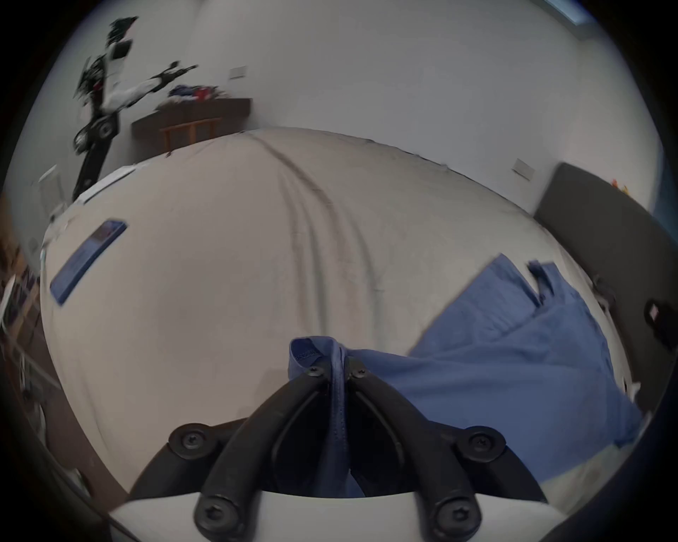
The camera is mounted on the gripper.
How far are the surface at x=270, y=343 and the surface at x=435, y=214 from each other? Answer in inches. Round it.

14

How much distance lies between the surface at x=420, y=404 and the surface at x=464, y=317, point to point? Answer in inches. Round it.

4

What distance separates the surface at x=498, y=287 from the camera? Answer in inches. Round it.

8

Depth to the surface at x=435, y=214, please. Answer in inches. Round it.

14

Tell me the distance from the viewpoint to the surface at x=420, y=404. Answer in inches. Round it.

4

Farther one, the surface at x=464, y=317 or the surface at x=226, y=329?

surface at x=464, y=317

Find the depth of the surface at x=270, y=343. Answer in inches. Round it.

5

